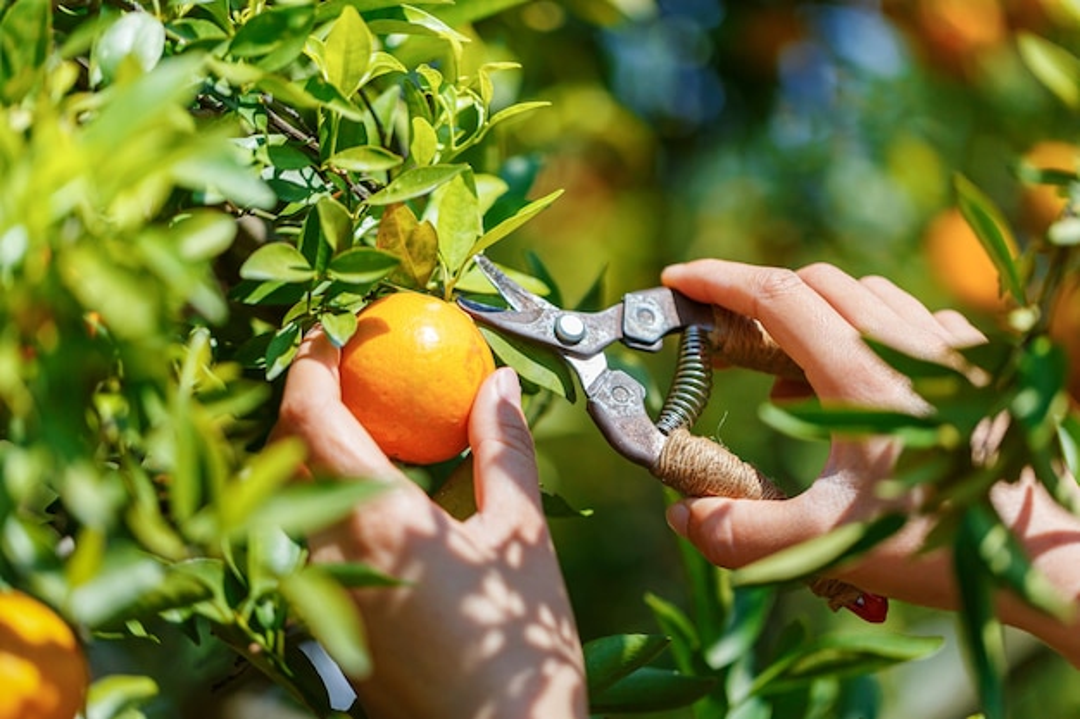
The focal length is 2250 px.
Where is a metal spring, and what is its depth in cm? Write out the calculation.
Pixel: (689, 381)
Opposite edges: (668, 433), (703, 328)
Size in the image = √((703 − 668)² + (433 − 328)²) = 111 px
Physical size ≈ 4.0 cm
Depth = focal length × physical size ÷ size in the image = 2250 × 4.0 ÷ 111 = 81.1 cm
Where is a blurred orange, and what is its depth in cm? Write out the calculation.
Pixel: (963, 262)
Opposite edges: (935, 218), (992, 311)
Size in the image = √((992 − 935)² + (311 − 218)²) = 109 px
Physical size ≈ 6.2 cm
Depth = focal length × physical size ÷ size in the image = 2250 × 6.2 ÷ 109 = 128.0 cm
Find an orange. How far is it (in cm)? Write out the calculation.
Pixel: (414, 376)
Opposite edges: (409, 292), (421, 462)
Size in the image = √((421 − 409)² + (462 − 292)²) = 170 px
Physical size ≈ 5.6 cm
Depth = focal length × physical size ÷ size in the image = 2250 × 5.6 ÷ 170 = 74.1 cm
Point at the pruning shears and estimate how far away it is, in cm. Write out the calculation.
Pixel: (682, 397)
Opposite edges: (478, 256), (885, 600)
Size in the image = √((885 − 478)² + (600 − 256)²) = 533 px
Physical size ≈ 19.1 cm
Depth = focal length × physical size ÷ size in the image = 2250 × 19.1 ÷ 533 = 80.6 cm
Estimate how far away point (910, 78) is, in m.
1.419
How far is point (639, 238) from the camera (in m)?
1.446
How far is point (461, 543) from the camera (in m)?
0.697
